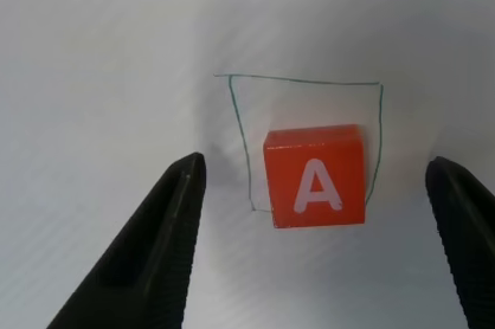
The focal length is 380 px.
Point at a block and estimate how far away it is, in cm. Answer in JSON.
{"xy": [312, 155], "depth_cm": 11.5}
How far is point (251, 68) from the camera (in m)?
0.12
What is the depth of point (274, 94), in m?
0.12
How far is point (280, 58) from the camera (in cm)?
11.9
